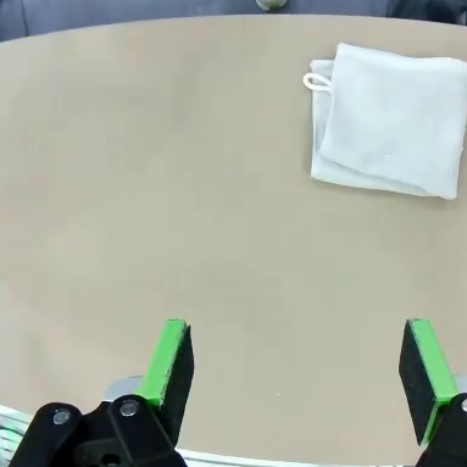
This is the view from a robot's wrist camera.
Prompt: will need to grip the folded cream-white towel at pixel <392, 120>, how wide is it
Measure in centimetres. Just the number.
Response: 18.9

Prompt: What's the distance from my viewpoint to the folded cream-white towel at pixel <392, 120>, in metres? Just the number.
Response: 0.501

